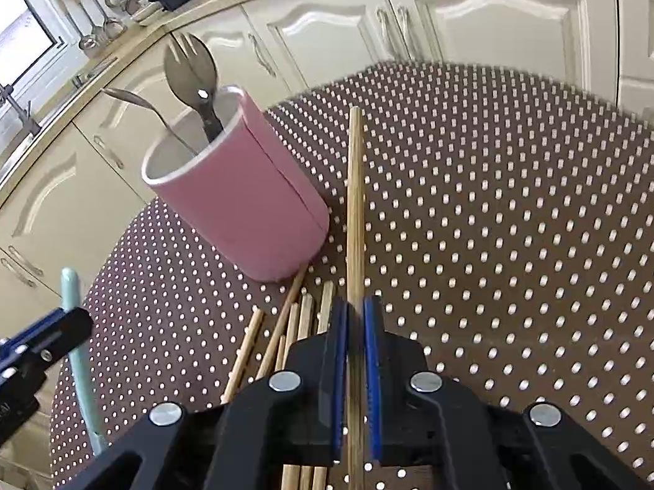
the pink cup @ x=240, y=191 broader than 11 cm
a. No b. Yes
a. No
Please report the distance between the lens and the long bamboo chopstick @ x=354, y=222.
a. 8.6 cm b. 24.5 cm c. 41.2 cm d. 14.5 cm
d. 14.5 cm
